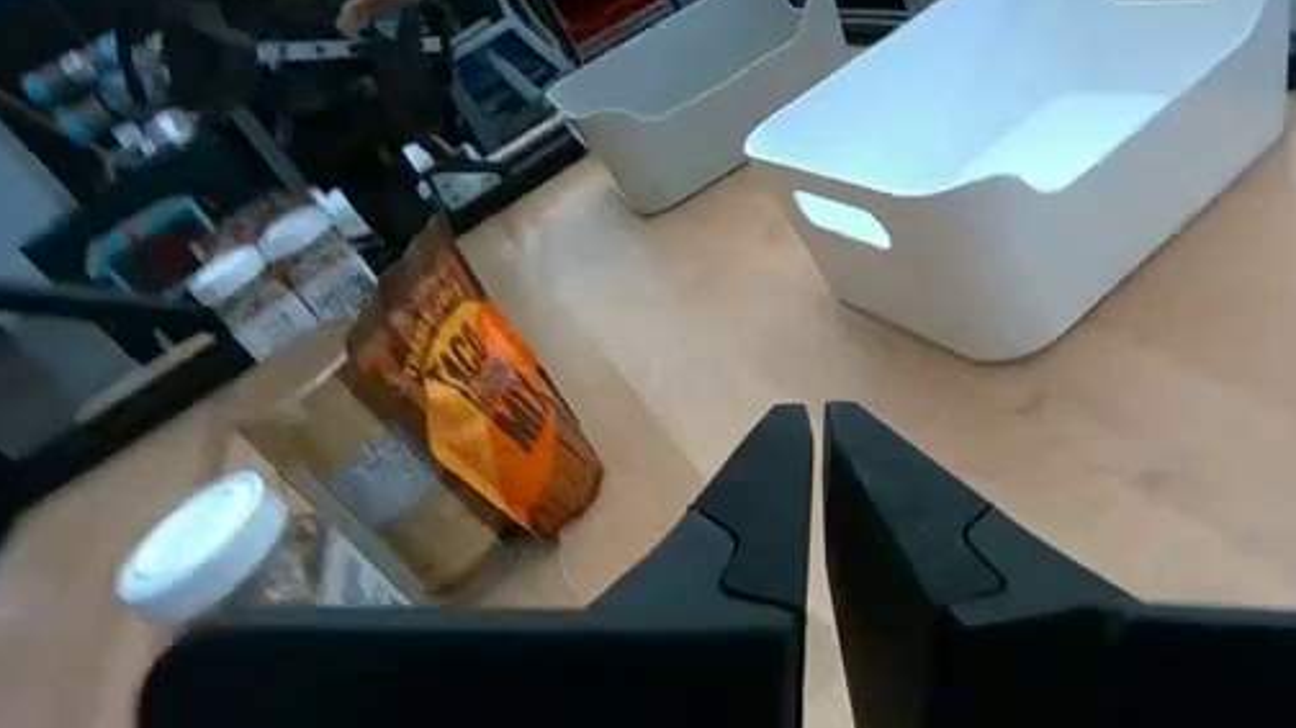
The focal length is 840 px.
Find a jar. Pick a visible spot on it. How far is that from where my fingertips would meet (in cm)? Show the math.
Where the fingertips would meet: pixel (813, 433), depth ≈ 10.9 cm
Jar: pixel (250, 299), depth ≈ 50.0 cm
Forward = object depth − fingertip depth = 50.0 − 10.9 = 39.1 cm
Right of the fingertips ≈ -30.2 cm
Down from the fingertips ≈ -1.3 cm
Total distance = √(forward² + right² + down²) = √(39.1² + (-30.2)² + (-1.3)²) = 49.4 cm
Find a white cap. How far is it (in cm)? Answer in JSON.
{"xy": [199, 554], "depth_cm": 22.3}
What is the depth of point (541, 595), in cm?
30.9
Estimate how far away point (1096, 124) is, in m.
0.402
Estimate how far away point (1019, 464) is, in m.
0.264
